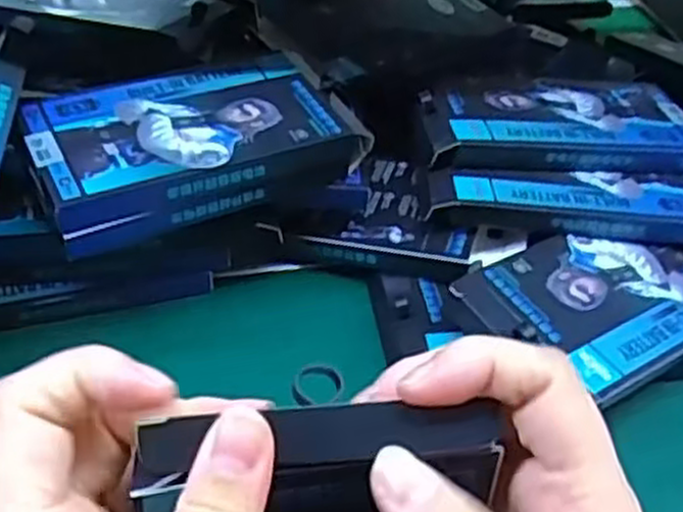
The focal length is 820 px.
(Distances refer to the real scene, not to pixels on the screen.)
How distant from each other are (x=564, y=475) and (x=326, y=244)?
29.9 cm

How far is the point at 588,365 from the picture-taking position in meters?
0.414

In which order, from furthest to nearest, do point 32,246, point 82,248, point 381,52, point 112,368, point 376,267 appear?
point 381,52
point 376,267
point 32,246
point 82,248
point 112,368

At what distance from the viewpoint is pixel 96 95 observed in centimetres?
45.4

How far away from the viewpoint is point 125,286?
1.540 ft

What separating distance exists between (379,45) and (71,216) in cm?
26.4

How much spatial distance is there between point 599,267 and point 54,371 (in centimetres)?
35.1

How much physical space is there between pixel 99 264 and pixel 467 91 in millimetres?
261

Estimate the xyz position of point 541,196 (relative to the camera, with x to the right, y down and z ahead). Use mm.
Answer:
(117, -35, 486)

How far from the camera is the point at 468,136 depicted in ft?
1.627

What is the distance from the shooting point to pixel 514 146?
497 mm

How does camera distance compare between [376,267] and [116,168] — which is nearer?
[116,168]

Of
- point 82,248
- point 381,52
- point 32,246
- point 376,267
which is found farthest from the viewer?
point 381,52

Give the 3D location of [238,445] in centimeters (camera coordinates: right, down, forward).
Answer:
(-2.5, 4.5, 19.4)

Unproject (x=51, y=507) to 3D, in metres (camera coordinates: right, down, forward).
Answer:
(-0.066, 0.057, 0.183)

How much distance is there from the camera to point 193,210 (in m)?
0.427

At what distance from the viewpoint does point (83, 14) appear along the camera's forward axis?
0.574 m

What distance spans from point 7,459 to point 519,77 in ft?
1.558

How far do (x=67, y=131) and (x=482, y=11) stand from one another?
0.338 meters

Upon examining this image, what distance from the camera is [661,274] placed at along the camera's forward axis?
473mm

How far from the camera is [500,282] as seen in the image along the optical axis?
446 mm

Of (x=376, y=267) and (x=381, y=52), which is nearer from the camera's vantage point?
(x=376, y=267)
